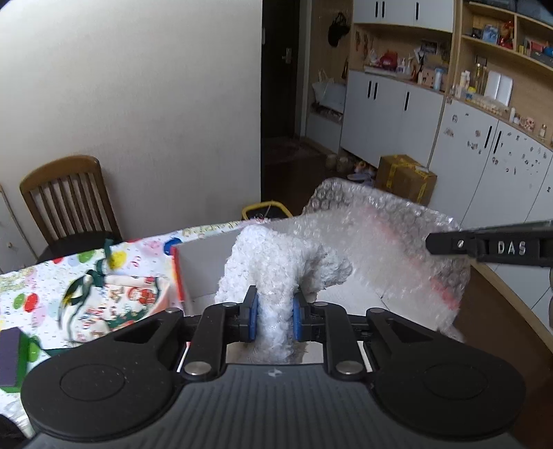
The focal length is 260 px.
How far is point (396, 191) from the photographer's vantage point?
1.58 metres

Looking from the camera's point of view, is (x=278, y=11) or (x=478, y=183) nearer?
(x=478, y=183)

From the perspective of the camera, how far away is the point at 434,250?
14.5 centimetres

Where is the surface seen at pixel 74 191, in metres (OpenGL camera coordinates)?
(-0.857, 0.167, -0.858)

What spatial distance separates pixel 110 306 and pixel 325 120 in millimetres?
2637

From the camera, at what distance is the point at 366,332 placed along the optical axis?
88 millimetres

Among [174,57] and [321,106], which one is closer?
[174,57]

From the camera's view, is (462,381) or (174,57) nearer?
(462,381)

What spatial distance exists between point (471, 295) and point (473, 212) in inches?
20.98

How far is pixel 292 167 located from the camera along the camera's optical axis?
240.3 centimetres

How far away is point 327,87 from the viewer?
2436 millimetres

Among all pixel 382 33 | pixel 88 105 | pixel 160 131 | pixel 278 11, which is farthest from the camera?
pixel 278 11

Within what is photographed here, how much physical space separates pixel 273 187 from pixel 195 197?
98.0 centimetres

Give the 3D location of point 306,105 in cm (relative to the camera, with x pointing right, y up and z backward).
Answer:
(36.0, 141.8, -268.0)

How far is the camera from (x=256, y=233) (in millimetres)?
165

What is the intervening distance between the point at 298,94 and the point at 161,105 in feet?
7.25

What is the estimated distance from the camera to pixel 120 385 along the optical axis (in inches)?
1.78

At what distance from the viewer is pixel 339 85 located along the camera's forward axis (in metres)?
2.29

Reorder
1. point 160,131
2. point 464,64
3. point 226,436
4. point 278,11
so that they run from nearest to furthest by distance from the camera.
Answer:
1. point 226,436
2. point 160,131
3. point 464,64
4. point 278,11

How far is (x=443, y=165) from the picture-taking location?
1443 mm

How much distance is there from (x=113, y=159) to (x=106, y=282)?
2.585 feet

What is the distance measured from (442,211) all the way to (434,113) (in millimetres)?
686

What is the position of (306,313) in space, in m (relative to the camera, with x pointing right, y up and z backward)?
(0.013, -0.034, -0.103)
